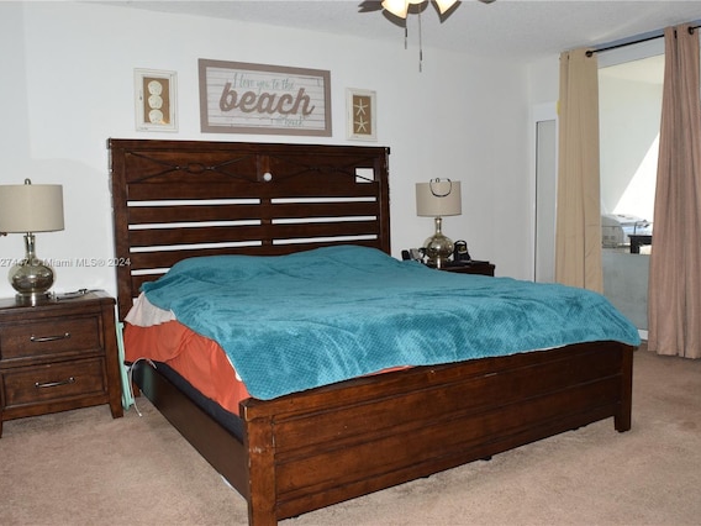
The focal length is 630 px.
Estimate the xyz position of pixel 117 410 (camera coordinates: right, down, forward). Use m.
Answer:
(-1.24, 0.79, 3.40)

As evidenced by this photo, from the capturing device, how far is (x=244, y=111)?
13.9 ft

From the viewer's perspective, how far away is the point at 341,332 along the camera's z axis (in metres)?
2.25

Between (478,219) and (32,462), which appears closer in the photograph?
(32,462)

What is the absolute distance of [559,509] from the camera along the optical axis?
224cm

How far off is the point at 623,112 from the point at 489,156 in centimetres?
111

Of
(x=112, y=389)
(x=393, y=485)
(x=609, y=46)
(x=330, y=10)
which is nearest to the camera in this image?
(x=393, y=485)

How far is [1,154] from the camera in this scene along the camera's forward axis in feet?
11.7

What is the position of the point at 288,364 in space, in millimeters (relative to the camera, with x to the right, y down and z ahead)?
(-205, 336, 2087)

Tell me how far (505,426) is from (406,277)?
4.39 ft

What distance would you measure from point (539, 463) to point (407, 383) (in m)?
0.78

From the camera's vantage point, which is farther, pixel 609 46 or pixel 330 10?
pixel 609 46

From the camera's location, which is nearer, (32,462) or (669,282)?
(32,462)

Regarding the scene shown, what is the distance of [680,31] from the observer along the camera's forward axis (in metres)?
4.26

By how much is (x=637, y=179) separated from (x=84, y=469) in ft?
14.0

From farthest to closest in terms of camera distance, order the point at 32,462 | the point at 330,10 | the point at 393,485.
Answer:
the point at 330,10, the point at 32,462, the point at 393,485

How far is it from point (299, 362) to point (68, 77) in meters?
2.61

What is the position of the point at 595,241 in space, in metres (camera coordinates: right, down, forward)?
(1.94, -0.17, 4.93)

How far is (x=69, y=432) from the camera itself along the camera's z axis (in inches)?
126

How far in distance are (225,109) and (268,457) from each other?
2765mm

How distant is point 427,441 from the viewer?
2372 mm

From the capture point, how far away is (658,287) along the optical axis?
446cm

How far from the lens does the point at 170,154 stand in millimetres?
4007
